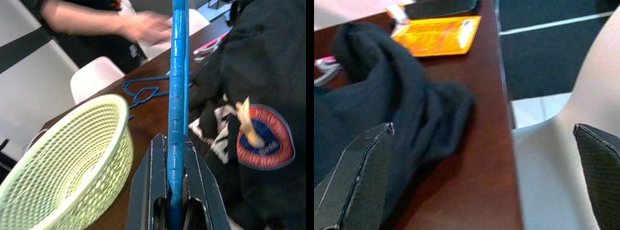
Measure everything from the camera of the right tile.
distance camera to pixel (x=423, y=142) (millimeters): 251
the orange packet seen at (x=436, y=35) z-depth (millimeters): 483
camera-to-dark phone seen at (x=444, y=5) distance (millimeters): 563
